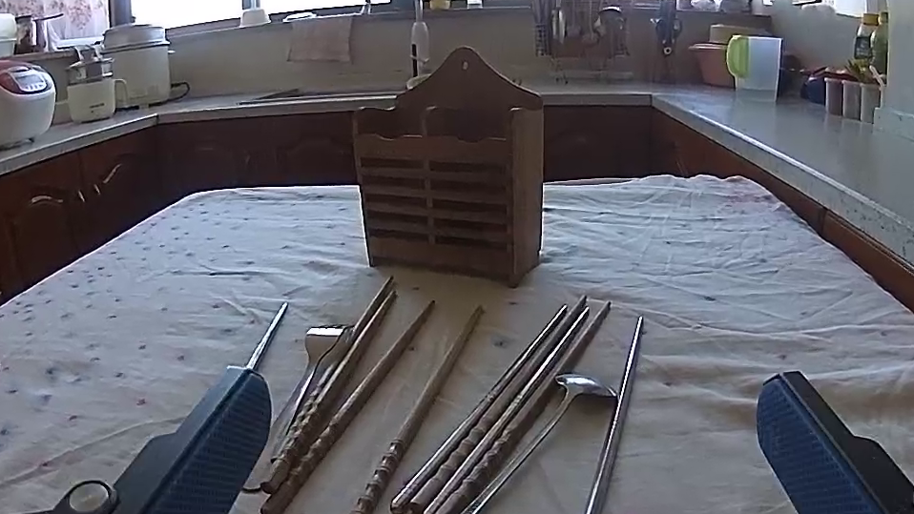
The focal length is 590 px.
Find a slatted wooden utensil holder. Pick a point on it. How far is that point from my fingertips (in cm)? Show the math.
Where the fingertips would meet: at (514, 366), depth ≈ 12.9 cm
Slatted wooden utensil holder: at (451, 162), depth ≈ 46.0 cm
Forward = object depth − fingertip depth = 46.0 − 12.9 = 33.1 cm
Right of the fingertips ≈ -4.7 cm
Down from the fingertips ≈ -6.9 cm
Distance = √(forward² + right² + down²) = √(33.1² + (-4.7)² + (-6.9)²) = 34.1 cm
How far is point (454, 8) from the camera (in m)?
1.962
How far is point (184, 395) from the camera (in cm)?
30.0
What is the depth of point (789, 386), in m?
0.094
